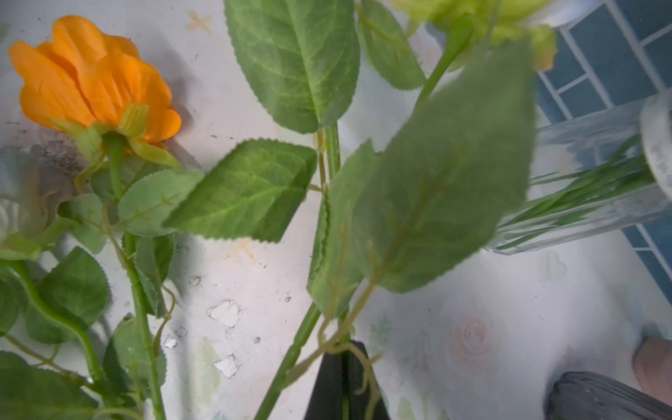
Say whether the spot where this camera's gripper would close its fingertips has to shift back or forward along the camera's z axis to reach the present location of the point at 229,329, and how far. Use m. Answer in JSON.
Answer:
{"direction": "forward", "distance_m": 0.084}

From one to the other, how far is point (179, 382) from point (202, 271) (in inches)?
2.81

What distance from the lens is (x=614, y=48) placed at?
0.913 ft

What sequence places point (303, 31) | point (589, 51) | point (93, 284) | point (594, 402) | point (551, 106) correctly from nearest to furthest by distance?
1. point (303, 31)
2. point (93, 284)
3. point (594, 402)
4. point (589, 51)
5. point (551, 106)

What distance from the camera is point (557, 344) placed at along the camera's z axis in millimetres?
287

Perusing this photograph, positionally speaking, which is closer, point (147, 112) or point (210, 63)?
point (147, 112)

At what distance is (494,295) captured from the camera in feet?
0.88

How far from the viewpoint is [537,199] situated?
203mm

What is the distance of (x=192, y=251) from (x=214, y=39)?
0.17m

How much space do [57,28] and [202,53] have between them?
96 mm

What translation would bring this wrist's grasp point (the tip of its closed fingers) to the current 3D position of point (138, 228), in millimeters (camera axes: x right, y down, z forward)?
(-119, -45, 43)

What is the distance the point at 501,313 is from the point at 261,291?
0.857 feet

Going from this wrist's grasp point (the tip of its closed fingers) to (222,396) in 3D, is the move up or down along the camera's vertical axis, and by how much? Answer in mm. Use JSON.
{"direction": "down", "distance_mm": 70}

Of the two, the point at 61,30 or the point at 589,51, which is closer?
the point at 61,30

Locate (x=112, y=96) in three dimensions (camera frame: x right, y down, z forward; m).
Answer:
(-0.131, -0.065, 0.137)

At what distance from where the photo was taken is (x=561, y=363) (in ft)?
0.93

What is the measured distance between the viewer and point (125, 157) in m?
0.15

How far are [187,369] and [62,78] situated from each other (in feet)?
0.59

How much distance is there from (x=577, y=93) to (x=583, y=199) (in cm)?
24.8

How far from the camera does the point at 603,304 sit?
32.8 cm

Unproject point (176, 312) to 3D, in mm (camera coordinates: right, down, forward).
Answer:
(-117, 64, 171)

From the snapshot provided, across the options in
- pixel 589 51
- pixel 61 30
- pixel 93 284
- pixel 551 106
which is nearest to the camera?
pixel 61 30

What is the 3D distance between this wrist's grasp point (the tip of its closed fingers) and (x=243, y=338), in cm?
11.9

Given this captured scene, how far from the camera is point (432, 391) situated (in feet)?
0.74

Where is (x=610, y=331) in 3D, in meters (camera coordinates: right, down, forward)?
(0.373, 0.146, 0.323)

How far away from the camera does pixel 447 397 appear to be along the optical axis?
0.23 metres

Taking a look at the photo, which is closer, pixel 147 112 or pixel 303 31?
pixel 303 31
